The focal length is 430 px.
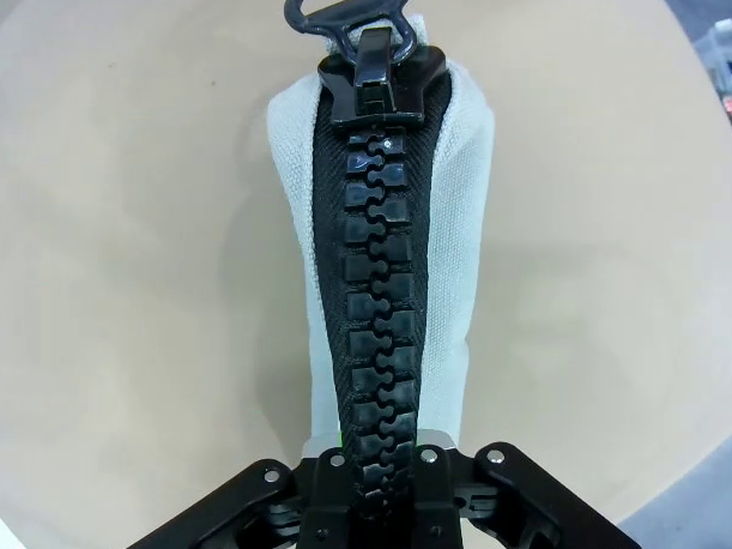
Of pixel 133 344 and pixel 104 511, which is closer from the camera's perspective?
pixel 133 344

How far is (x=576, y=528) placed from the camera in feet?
0.241

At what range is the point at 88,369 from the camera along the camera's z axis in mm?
200

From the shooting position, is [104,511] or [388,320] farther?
[104,511]

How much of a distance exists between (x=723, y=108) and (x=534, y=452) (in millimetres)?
216

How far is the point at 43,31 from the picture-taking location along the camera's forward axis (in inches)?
6.59

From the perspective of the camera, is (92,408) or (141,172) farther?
(92,408)

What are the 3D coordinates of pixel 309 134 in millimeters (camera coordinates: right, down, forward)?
(-13, -33, 100)

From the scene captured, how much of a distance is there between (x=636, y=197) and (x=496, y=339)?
0.098 meters

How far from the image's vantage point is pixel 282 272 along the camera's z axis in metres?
0.188

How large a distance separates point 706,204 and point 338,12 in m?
0.203

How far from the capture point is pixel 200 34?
0.170 m

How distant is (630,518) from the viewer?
210 mm

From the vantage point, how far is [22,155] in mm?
180

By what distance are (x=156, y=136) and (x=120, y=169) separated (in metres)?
0.025

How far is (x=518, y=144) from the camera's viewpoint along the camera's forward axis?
176 millimetres

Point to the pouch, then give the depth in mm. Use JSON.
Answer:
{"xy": [391, 233], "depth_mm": 93}

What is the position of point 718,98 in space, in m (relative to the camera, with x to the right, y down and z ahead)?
(0.191, -0.098, 0.166)
